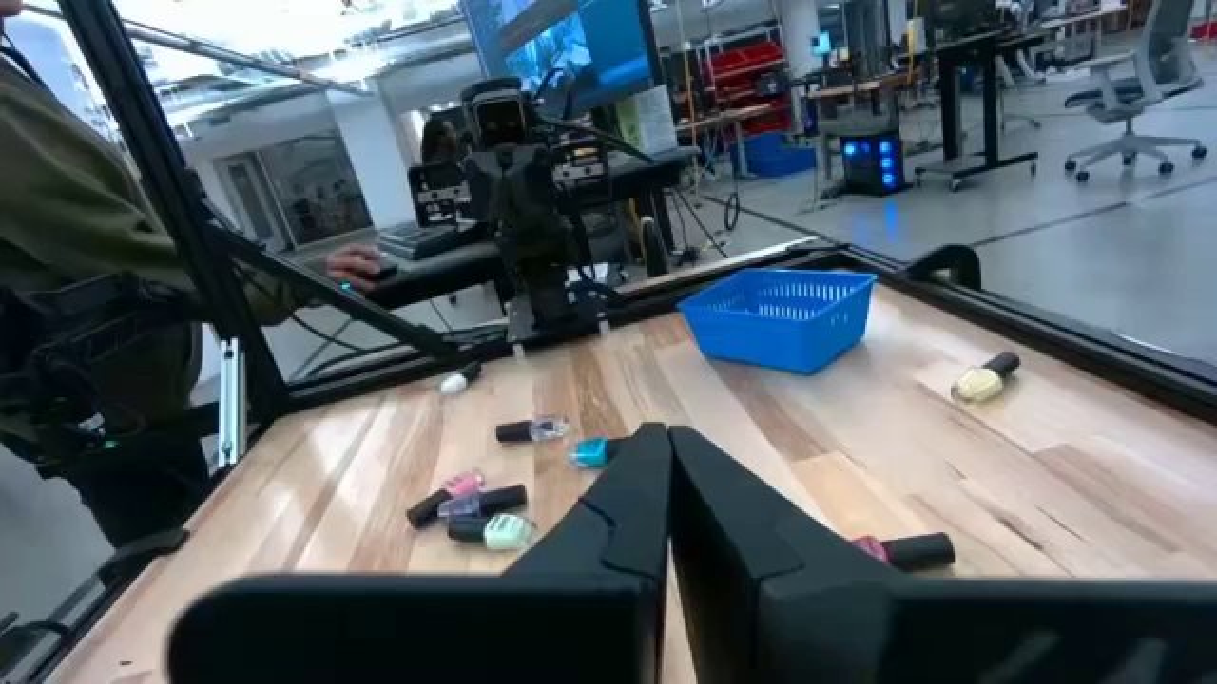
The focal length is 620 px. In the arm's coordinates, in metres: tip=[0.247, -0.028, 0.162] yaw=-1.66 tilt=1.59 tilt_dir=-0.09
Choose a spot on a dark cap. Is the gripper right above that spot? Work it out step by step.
Dark cap: at (466, 529)
Going straight down, the gripper lands: below the image
Error right in the image ≈ -0.152 m
Error up in the image ≈ 0.248 m
Image right, in the arm's axes = (cos(yaw), sin(yaw)) = (cos(-1.66), sin(-1.66)) = (-0.089, -0.996)
Image up, in the arm's axes = (-sin(yaw), cos(yaw)) = (0.996, -0.089)
Move = error right × image right + error up × image up = -0.152 × (-0.089, -0.996) + 0.248 × (0.996, -0.089) = (0.261, 0.129) m
Goal = tip + move = (0.247, -0.028) + (0.261, 0.129) = (0.508, 0.101) m
Length of the move = √(0.261² + 0.129²) = 0.291 m
Lined up (within 0.02 m)? 0.291 ≥ 0.02, so no
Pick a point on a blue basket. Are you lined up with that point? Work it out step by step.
Blue basket: at (780, 320)
Going straight down, the gripper lands: below the image
Error right in the image ≈ 0.101 m
Error up in the image ≈ 0.383 m
Image right, in the arm's axes = (cos(yaw), sin(yaw)) = (cos(-1.66), sin(-1.66)) = (-0.089, -0.996)
Image up, in the arm's axes = (-sin(yaw), cos(yaw)) = (0.996, -0.089)
Move = error right × image right + error up × image up = 0.101 × (-0.089, -0.996) + 0.383 × (0.996, -0.089) = (0.372, -0.135) m
Goal = tip + move = (0.247, -0.028) + (0.372, -0.135) = (0.619, -0.163) m
Length of the move = √(0.372² + (-0.135)²) = 0.396 m
Lined up (within 0.02 m)? 0.396 ≥ 0.02, so no
